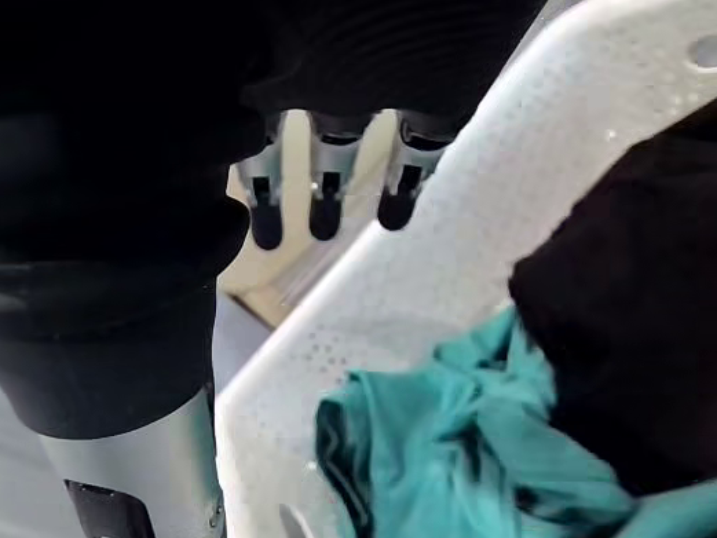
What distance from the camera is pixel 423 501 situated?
188mm

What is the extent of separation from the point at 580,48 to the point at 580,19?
1.7 centimetres

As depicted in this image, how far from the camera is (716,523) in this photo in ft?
0.397

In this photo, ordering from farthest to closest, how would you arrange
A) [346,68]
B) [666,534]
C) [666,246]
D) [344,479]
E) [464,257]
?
[464,257], [344,479], [666,246], [666,534], [346,68]

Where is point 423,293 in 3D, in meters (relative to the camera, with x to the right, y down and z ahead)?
(0.045, 0.018, 0.296)

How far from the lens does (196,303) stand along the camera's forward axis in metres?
0.057

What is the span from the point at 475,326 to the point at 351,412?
12.0cm

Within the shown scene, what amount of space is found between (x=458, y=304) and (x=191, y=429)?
0.258 metres

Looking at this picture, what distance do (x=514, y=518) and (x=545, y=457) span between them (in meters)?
0.026

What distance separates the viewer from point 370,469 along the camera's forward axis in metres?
0.221

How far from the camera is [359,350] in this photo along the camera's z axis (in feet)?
0.942

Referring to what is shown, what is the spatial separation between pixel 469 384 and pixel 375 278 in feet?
0.306

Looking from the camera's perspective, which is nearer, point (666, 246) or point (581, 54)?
point (666, 246)

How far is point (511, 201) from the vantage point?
0.303m

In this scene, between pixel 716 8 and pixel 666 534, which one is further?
pixel 716 8

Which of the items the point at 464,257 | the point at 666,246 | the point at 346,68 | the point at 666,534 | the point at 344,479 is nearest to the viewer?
the point at 346,68

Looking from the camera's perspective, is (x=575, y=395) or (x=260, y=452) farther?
(x=260, y=452)

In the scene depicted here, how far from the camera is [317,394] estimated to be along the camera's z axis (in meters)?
0.280

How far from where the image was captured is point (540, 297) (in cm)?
22.7

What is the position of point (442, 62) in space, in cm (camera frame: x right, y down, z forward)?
(1.3, -3.1, 6.7)

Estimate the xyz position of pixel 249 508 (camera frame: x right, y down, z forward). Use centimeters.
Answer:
(-5.8, 12.8, 21.1)

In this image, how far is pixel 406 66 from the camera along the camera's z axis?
2.58 inches

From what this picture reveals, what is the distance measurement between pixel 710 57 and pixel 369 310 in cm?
23.1
